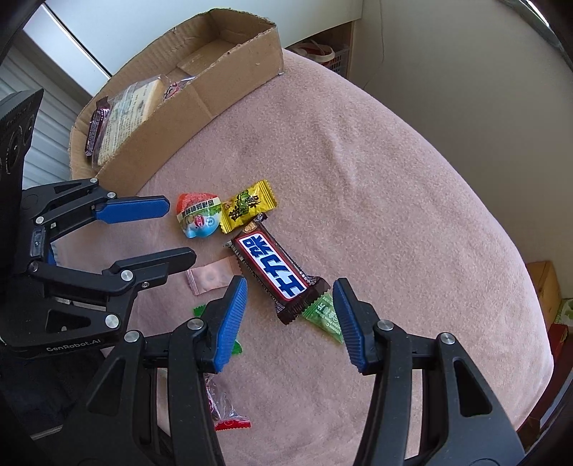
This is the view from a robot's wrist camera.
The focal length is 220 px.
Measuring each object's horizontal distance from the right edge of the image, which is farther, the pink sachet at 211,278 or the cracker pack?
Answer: the cracker pack
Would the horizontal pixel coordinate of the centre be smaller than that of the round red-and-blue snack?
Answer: no
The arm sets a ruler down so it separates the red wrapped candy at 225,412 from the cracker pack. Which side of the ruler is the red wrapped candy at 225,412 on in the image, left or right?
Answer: right
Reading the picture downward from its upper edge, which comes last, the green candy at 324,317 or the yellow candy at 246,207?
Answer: the green candy
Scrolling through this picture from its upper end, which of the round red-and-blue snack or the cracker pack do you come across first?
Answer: the cracker pack
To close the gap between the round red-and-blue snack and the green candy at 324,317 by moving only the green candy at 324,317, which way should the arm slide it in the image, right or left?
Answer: left
